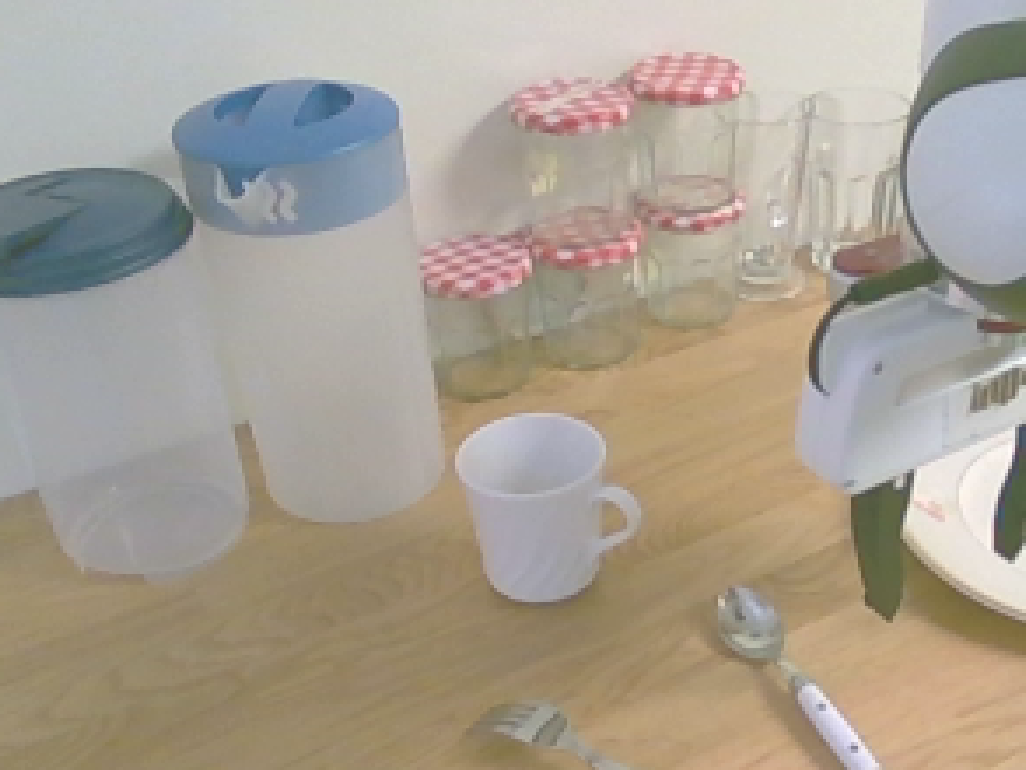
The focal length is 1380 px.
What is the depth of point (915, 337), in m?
0.588
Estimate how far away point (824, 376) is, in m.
0.589
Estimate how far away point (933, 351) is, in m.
0.598
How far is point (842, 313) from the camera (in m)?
0.578
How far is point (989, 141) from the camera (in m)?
0.434
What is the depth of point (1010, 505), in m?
0.724
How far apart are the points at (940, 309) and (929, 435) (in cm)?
6.0
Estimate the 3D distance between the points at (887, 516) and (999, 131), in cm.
24.9
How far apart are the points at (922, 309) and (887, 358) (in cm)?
3.1
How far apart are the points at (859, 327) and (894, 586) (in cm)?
15.3
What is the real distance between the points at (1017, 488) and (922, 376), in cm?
13.5
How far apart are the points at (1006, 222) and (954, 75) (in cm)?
5.2
